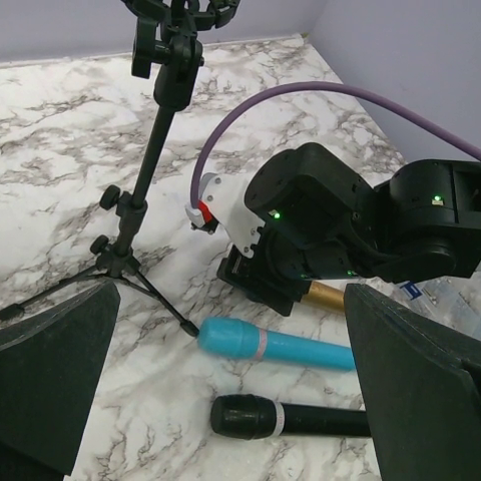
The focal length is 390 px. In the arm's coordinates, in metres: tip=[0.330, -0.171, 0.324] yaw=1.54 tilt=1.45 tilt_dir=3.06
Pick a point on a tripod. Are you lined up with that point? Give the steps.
Tripod: at (177, 50)
Spot straight below the gripper: (122, 416)
Error right in the picture: about -0.037 m, ignoring height (the point only appears right of the landing spot because of the viewpoint)
Error up in the picture: about 0.128 m
Picture right, in the arm's axes = (cos(yaw), sin(yaw)) = (cos(1.54), sin(1.54)) = (0.031, 1.000)
Picture up, in the arm's axes = (-sin(yaw), cos(yaw)) = (-1.000, 0.031)
Move = error right * picture right + error up * picture up = -0.037 * (0.031, 1.000) + 0.128 * (-1.000, 0.031) = (-0.129, -0.033) m
Goal = tip + move = (0.330, -0.171) + (-0.129, -0.033) = (0.201, -0.204) m
Length of the move = sqrt((-0.129)^2 + (-0.033)^2) = 0.133 m
Lined up (within 0.02 m)? 0.133 >= 0.02, so no
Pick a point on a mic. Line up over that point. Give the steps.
Mic: at (239, 416)
Spot straight below the gripper: (122, 416)
Error right in the picture: about 0.109 m
Error up in the picture: about 0.002 m
Picture right, in the arm's axes = (cos(yaw), sin(yaw)) = (cos(1.54), sin(1.54)) = (0.031, 1.000)
Picture up, in the arm's axes = (-sin(yaw), cos(yaw)) = (-1.000, 0.031)
Move = error right * picture right + error up * picture up = 0.109 * (0.031, 1.000) + 0.002 * (-1.000, 0.031) = (0.001, 0.109) m
Goal = tip + move = (0.330, -0.171) + (0.001, 0.109) = (0.331, -0.062) m
Length of the move = sqrt(0.001^2 + 0.109^2) = 0.109 m
Lined up to begin with (within 0.02 m)? 0.109 >= 0.02, so no
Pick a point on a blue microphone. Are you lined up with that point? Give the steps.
Blue microphone: at (223, 336)
Spot straight below the gripper: (122, 416)
Error right in the picture: about 0.088 m
Error up in the picture: about 0.082 m
Picture right, in the arm's axes = (cos(yaw), sin(yaw)) = (cos(1.54), sin(1.54)) = (0.031, 1.000)
Picture up, in the arm's axes = (-sin(yaw), cos(yaw)) = (-1.000, 0.031)
Move = error right * picture right + error up * picture up = 0.088 * (0.031, 1.000) + 0.082 * (-1.000, 0.031) = (-0.079, 0.091) m
Goal = tip + move = (0.330, -0.171) + (-0.079, 0.091) = (0.251, -0.080) m
Length of the move = sqrt((-0.079)^2 + 0.091^2) = 0.121 m
Lined up (within 0.02 m)? 0.121 >= 0.02, so no
